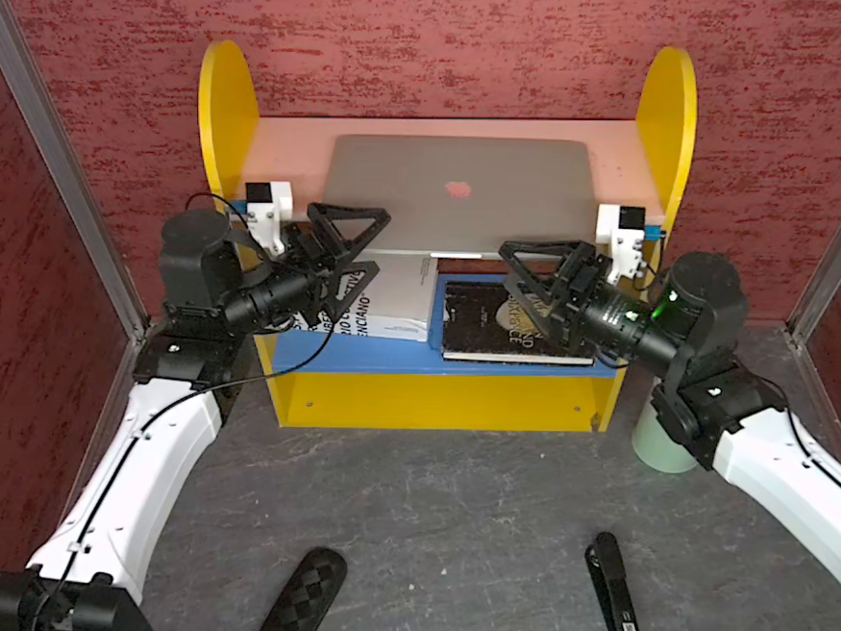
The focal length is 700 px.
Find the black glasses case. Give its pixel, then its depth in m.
(299, 611), 0.868 m
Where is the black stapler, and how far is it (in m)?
(610, 576), 0.898 m
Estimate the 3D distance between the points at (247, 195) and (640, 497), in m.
0.68
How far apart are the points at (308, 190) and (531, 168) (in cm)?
26.1
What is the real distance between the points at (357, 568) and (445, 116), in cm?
62.9
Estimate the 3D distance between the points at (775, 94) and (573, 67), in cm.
28.3
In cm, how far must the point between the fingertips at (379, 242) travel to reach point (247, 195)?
13.9
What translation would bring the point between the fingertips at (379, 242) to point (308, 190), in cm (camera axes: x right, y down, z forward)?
-8.9, -7.7, 8.1
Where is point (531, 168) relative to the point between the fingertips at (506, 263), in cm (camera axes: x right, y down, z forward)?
4.0, -13.0, 11.1
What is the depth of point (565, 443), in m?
1.07
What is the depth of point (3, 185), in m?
0.90
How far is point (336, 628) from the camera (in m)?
0.89
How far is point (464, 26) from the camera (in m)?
0.87
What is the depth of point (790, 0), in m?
0.85
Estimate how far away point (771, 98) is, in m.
0.95
